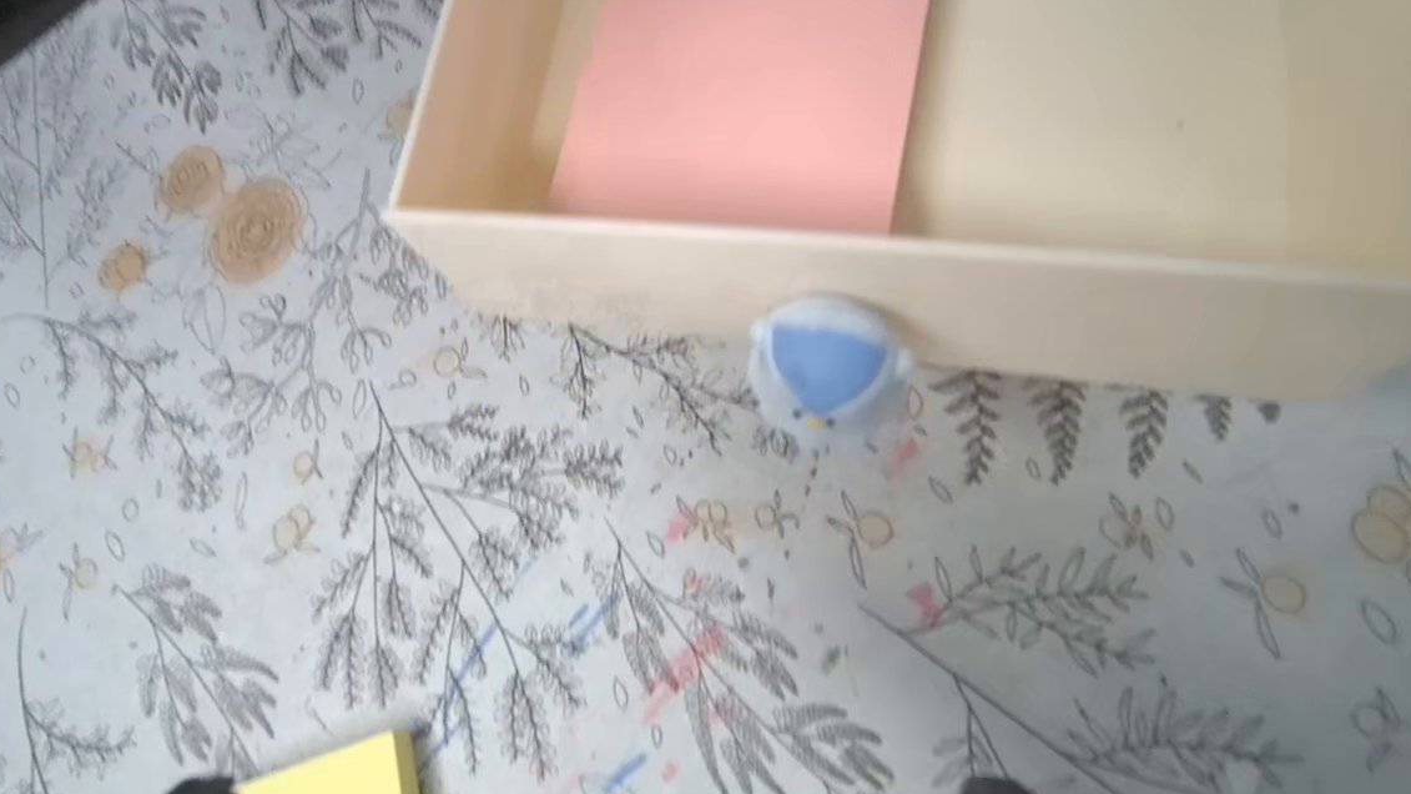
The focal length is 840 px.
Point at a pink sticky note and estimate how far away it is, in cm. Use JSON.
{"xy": [747, 96], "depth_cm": 19.0}
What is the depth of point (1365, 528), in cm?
19.0
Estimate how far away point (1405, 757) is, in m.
0.175
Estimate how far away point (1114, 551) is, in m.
0.201
